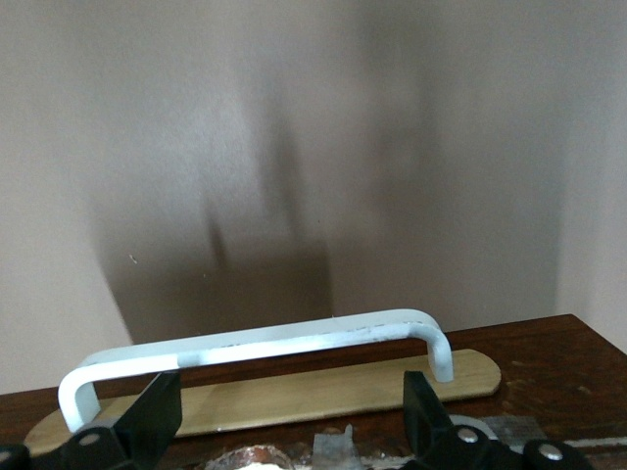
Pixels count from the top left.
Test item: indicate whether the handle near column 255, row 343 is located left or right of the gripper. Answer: left
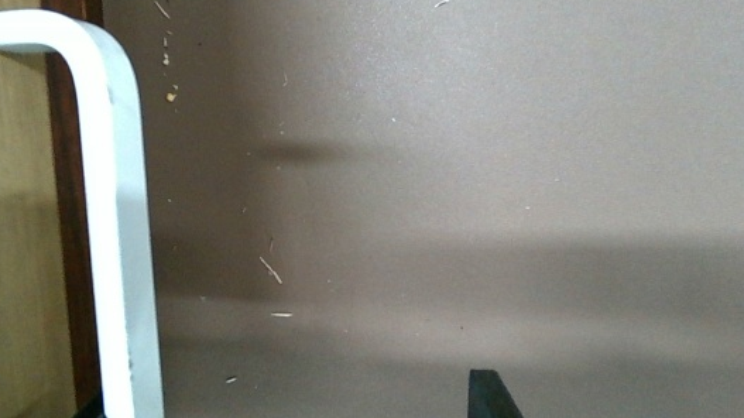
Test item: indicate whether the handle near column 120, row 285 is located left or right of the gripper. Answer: left
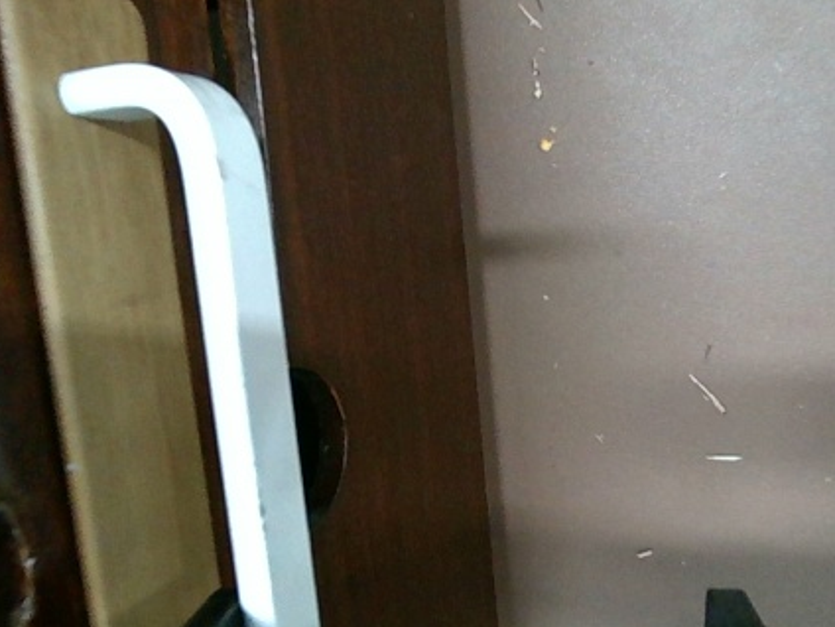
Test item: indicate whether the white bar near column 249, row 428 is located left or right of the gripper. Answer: left
